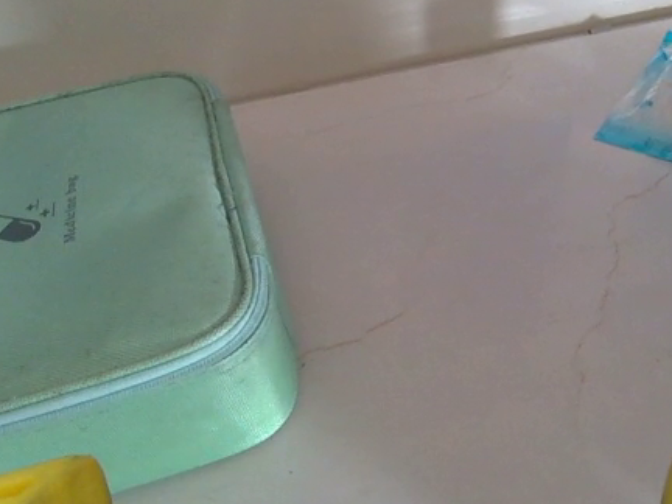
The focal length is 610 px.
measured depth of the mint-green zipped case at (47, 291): 11.3 inches
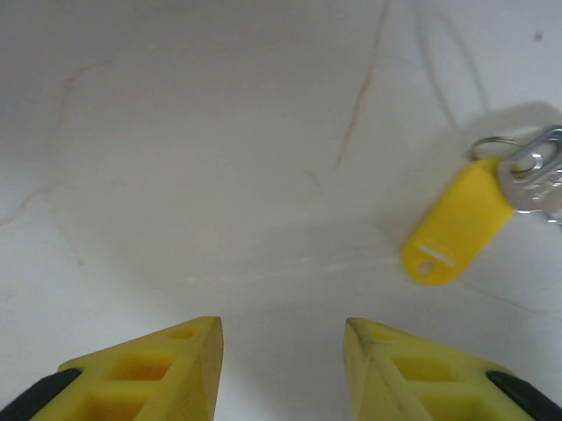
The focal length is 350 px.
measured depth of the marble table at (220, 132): 4.8 inches
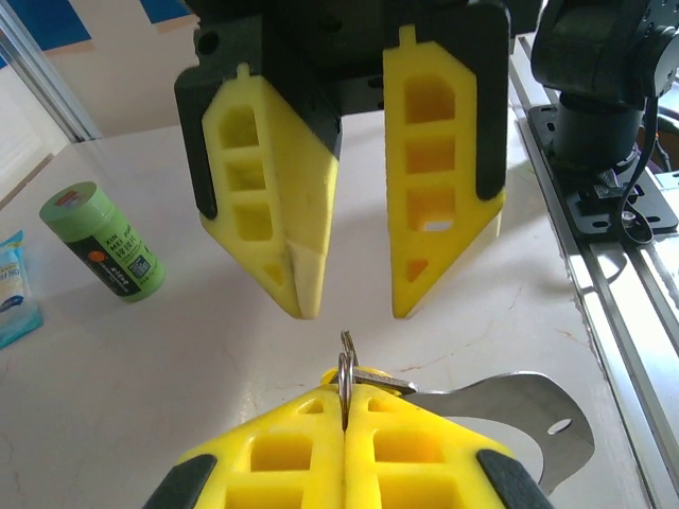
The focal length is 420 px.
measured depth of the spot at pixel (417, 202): 3.8 inches
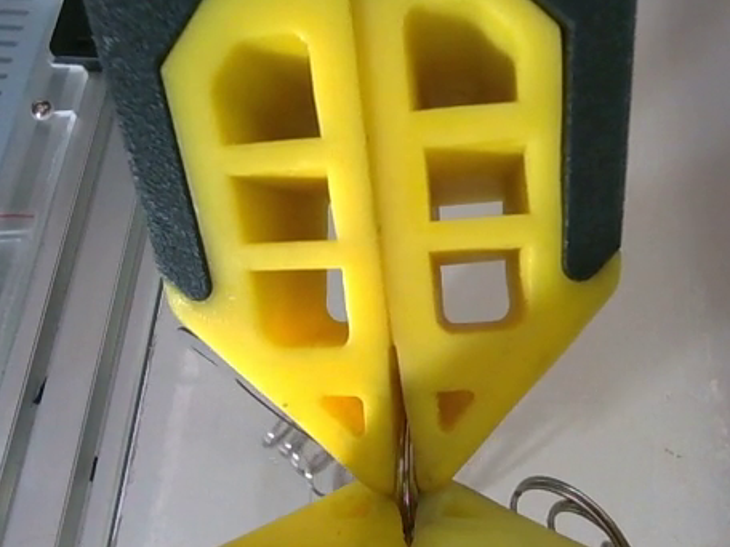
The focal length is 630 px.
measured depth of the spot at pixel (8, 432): 10.6 inches
